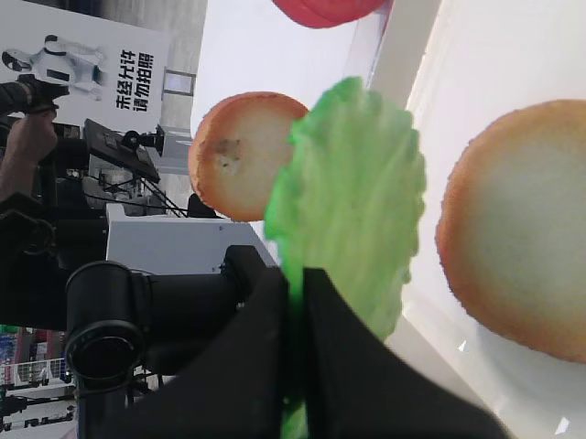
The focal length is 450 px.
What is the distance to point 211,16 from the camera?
60.1 centimetres

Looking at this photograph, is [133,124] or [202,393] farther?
[133,124]

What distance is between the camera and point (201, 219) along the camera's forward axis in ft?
2.99

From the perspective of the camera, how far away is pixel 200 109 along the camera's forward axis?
0.63 meters

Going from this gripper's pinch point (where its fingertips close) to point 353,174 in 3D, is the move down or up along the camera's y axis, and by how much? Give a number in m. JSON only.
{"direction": "up", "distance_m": 0.035}

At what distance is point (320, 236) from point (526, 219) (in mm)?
92

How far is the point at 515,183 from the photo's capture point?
0.574 ft

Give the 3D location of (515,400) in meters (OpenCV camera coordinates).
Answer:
(0.093, 0.083, 0.191)

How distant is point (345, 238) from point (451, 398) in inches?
2.96

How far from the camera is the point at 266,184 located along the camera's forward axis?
310 mm

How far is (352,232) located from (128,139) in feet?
3.56

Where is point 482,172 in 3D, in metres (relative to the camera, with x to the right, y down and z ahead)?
(0.078, -0.014, 0.188)

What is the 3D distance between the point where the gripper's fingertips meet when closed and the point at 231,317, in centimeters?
32.5

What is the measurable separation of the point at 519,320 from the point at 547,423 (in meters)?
0.05

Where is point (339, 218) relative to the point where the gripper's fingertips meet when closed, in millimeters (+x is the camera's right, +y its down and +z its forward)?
(13, -21, 10)

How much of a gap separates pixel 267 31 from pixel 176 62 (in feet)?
11.39

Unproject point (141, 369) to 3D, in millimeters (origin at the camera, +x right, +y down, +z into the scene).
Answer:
(-142, 151, 414)

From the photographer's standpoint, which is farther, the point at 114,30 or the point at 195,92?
the point at 114,30

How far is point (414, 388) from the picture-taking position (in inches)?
2.55

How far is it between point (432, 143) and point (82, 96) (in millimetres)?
2404

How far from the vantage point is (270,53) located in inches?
17.08

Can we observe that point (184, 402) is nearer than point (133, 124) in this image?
Yes

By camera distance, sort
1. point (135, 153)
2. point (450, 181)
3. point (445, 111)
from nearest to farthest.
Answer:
point (450, 181)
point (445, 111)
point (135, 153)

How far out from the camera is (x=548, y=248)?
16.3 cm

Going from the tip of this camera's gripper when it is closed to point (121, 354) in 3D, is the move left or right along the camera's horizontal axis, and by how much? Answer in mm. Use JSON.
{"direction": "left", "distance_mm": 147}

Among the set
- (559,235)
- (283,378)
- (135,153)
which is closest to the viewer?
(283,378)

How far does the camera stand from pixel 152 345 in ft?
1.32
